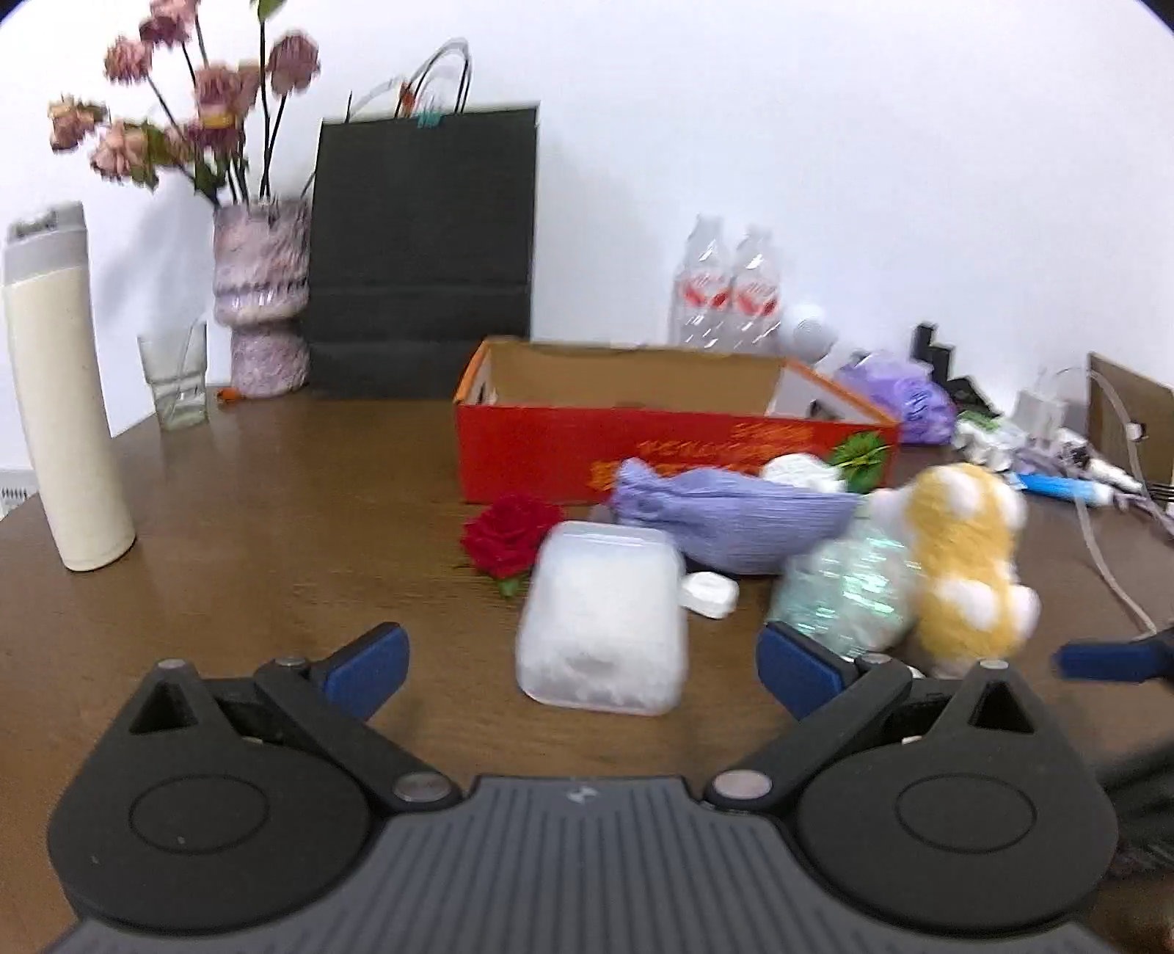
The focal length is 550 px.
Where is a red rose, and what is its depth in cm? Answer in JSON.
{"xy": [503, 541], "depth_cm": 27.4}
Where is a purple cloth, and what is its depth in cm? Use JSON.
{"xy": [731, 521], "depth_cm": 26.2}
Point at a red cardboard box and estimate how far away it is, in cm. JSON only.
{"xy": [548, 419], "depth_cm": 33.3}
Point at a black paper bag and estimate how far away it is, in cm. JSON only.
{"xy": [422, 233], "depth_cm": 50.1}
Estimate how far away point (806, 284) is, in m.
0.652
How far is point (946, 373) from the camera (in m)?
0.632
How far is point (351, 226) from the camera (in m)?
0.492
